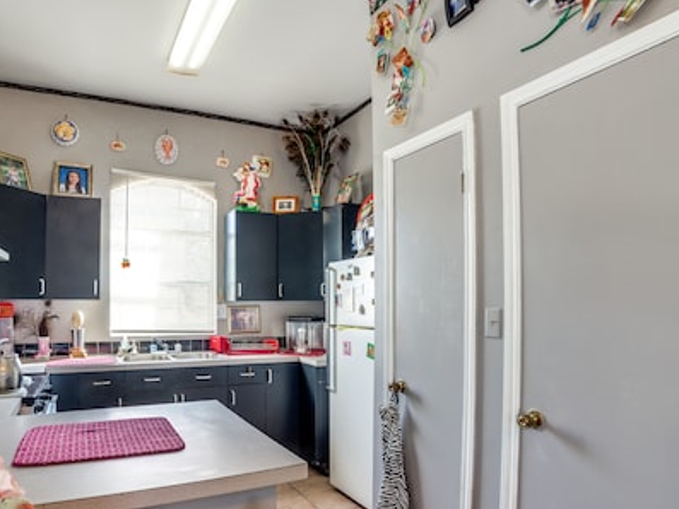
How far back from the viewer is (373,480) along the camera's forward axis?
8.54 ft

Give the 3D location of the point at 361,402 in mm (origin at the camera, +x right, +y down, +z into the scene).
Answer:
(136, 999, 3056)

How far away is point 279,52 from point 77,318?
2551mm

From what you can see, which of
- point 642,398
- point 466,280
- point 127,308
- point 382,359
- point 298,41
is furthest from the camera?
point 127,308

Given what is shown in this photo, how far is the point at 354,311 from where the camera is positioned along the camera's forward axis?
3.20m

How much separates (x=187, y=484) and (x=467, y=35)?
2043mm

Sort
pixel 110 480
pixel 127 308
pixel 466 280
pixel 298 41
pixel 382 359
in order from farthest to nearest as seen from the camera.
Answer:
pixel 127 308, pixel 298 41, pixel 382 359, pixel 466 280, pixel 110 480

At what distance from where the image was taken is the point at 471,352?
6.41 ft

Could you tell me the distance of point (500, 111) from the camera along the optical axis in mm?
1932

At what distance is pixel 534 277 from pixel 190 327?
3.12 m

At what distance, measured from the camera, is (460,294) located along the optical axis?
2048mm

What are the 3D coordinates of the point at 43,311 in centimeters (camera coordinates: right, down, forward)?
(-238, 46, 348)

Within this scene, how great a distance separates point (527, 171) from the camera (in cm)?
181

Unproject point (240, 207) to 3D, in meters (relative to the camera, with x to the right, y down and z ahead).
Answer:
(-0.91, -0.41, 4.13)

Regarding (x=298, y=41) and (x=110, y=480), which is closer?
(x=110, y=480)

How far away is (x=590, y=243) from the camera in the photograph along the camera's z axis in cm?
160

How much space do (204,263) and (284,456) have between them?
3.06m

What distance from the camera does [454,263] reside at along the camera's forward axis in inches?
82.6

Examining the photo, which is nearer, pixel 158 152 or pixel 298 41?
pixel 298 41

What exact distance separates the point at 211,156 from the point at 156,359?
6.24 ft

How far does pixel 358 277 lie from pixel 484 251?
1.30m

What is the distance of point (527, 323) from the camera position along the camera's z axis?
5.81 feet

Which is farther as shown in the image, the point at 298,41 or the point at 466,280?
the point at 298,41
